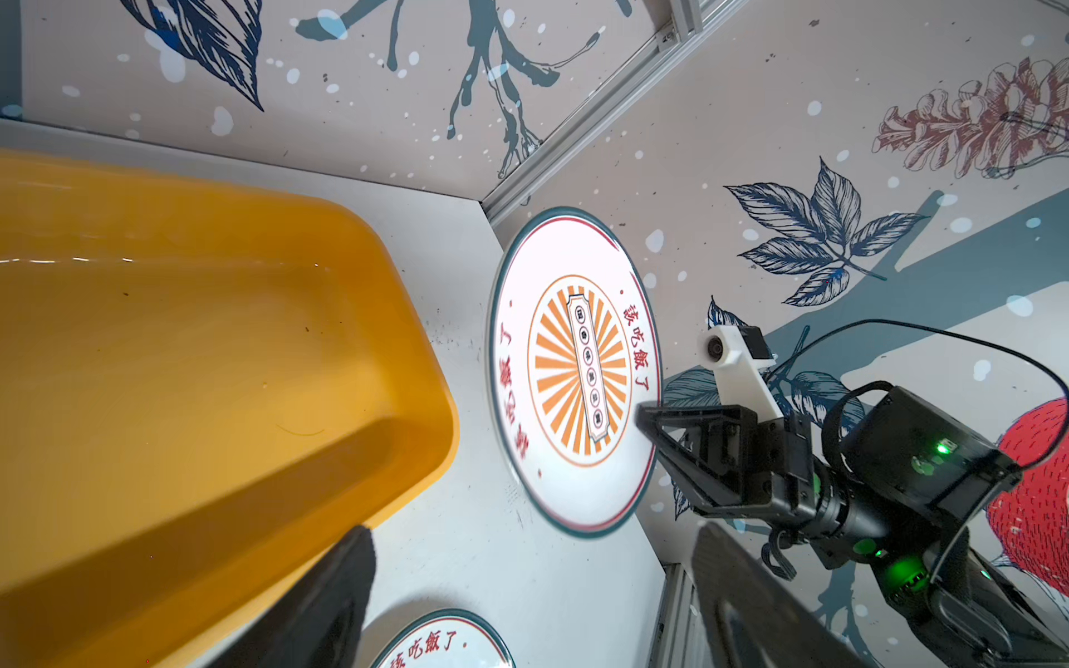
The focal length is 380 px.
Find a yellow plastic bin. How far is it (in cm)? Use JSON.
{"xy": [228, 411], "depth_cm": 26.8}
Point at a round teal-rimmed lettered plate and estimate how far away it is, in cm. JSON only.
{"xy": [451, 638], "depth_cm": 31.6}
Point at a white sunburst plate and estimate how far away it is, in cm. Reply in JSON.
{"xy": [573, 360], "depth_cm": 22.4}
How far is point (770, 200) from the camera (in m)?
0.533
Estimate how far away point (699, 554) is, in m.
0.092
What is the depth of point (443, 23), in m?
0.384
